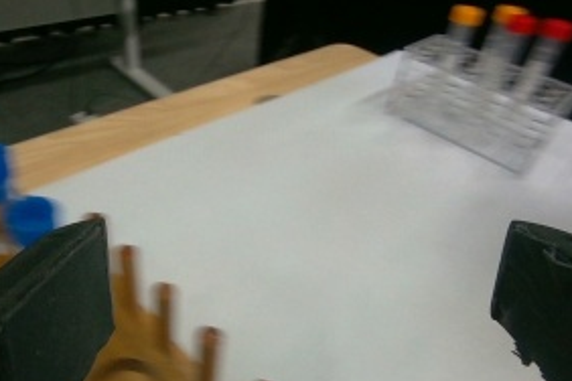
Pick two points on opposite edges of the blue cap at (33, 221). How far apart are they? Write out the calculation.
Actual size ≈ 1.5 cm
Edge pixels: (7, 221), (53, 221)
Size in pixels = 53 − 7 = 46 px
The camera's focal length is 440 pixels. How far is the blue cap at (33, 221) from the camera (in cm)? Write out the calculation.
Depth = focal length × actual size ÷ size in pixels = 440 × 1.5 ÷ 46 = 14.3 cm
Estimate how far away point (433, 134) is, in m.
0.466
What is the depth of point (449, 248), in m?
0.337
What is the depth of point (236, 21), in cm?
245.5
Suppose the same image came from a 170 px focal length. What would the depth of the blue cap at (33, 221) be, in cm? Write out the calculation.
Depth = focal length × actual size ÷ size in pixels = 170 × 1.5 ÷ 46 = 5.5 cm
